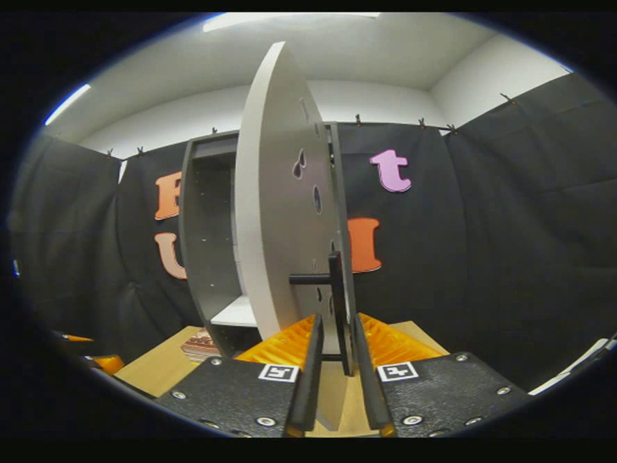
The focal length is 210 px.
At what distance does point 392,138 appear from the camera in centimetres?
86.0

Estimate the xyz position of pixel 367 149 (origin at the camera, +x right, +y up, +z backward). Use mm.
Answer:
(257, 435, -871)

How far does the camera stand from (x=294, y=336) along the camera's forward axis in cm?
11.1

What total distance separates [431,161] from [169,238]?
54.84 inches

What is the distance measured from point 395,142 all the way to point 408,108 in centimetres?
44.5

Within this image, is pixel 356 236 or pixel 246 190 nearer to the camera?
pixel 246 190

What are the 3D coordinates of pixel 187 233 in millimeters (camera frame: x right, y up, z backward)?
(-317, 0, -474)

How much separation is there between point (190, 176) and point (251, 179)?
470 mm

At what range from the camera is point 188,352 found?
0.550 m

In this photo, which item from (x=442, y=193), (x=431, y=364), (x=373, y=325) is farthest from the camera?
(x=442, y=193)

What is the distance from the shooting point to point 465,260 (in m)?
0.799

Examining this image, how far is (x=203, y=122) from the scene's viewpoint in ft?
3.100

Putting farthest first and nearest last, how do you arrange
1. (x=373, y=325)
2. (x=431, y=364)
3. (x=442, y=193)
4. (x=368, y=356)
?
(x=442, y=193)
(x=373, y=325)
(x=368, y=356)
(x=431, y=364)

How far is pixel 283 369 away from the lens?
6.9 cm

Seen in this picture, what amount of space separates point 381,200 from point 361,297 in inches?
19.32

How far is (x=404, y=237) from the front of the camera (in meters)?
0.843

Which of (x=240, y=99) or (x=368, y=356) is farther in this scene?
(x=240, y=99)

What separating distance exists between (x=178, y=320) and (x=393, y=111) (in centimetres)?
190.2

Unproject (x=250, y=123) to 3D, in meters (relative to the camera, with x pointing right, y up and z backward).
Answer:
(-0.046, 0.091, -0.130)

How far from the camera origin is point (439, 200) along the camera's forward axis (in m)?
0.826

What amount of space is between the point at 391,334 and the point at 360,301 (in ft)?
2.733

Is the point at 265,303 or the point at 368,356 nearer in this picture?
the point at 368,356

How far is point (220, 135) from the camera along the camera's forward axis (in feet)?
1.500
